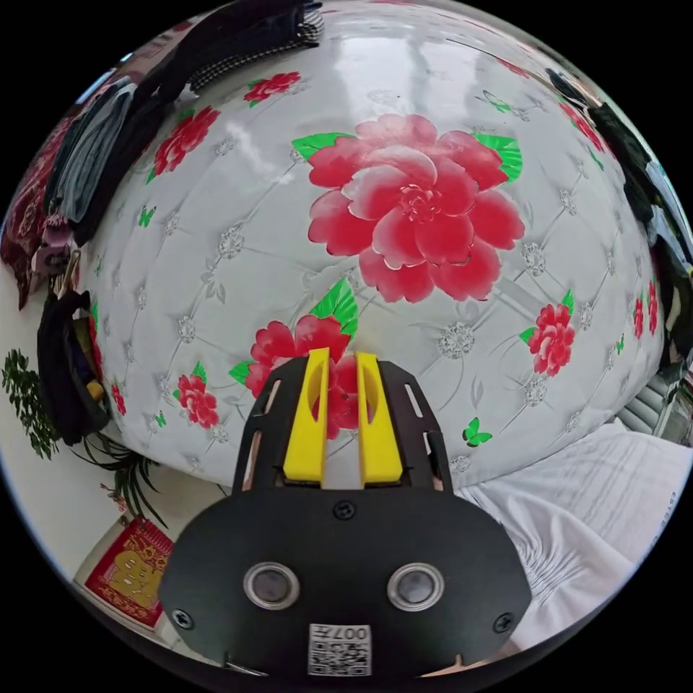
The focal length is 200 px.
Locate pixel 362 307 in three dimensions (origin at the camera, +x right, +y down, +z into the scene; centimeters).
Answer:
(1.9, -7.0, 30.1)

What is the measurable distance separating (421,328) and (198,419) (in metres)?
0.55

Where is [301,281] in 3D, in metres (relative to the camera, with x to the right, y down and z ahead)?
(-0.077, -0.113, 0.303)

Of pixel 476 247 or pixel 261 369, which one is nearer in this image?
pixel 476 247

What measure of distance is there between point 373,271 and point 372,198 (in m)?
0.12

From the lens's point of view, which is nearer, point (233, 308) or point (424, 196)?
point (424, 196)

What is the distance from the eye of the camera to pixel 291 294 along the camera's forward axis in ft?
1.02

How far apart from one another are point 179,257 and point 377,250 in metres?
0.41

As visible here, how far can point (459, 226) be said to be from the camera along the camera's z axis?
0.25m

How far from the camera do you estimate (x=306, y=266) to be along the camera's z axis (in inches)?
11.62

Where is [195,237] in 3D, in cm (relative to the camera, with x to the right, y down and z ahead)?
(-31.4, -23.7, 29.9)

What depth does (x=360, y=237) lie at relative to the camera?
0.27 metres

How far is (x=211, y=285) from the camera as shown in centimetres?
32.2

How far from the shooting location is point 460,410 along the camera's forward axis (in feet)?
1.05

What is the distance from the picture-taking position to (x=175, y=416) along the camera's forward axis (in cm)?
42.5

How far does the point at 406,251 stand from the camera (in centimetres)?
27.1

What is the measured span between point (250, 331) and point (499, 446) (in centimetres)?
55.3

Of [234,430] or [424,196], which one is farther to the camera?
[234,430]

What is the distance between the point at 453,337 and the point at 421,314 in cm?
6.4

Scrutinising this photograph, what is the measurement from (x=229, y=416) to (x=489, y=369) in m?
0.53

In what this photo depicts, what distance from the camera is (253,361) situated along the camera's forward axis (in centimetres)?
35.0
